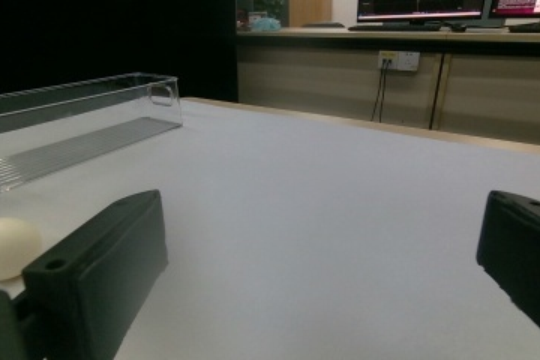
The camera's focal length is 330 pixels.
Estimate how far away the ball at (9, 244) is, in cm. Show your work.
Physical span: about 3.8 cm
Endpoints: (9, 218), (9, 279)
Span in pixels = 279 - 218 = 61 px
Depth = focal length * physical span / span in pixels = 330 * 3.8 / 61 = 20.6 cm
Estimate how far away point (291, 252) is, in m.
0.23
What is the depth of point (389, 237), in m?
0.25
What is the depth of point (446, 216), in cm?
27.0
